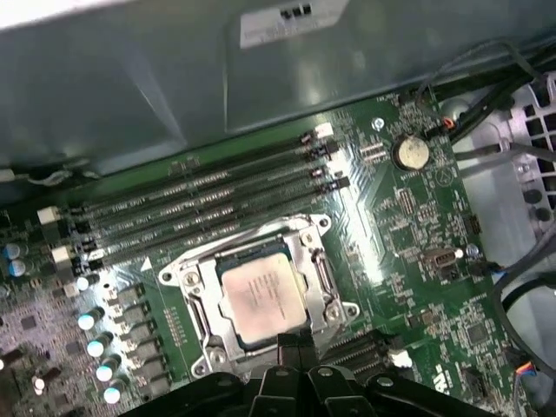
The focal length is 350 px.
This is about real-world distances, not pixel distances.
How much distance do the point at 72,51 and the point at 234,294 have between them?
5.53 inches

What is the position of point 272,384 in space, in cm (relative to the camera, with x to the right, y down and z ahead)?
(-0.1, 5.0, 9.9)

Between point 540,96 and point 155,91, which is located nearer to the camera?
point 155,91

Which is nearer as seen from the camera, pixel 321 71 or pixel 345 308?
pixel 321 71

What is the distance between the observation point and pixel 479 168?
0.24 m

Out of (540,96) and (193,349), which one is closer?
(193,349)

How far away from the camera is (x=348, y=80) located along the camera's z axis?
0.550 ft

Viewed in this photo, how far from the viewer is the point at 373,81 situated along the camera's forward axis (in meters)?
0.18

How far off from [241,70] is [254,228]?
10.0 cm

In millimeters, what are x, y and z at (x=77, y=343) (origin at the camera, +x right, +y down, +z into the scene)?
(-107, 71, 184)

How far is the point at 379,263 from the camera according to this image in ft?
0.69

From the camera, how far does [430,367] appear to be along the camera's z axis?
8.42 inches

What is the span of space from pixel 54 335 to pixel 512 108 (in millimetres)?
321

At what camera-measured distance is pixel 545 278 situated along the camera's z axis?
0.24m

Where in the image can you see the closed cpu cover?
(300, 253)

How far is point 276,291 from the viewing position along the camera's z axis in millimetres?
192

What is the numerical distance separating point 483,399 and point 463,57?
0.21m

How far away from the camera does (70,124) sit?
0.389ft
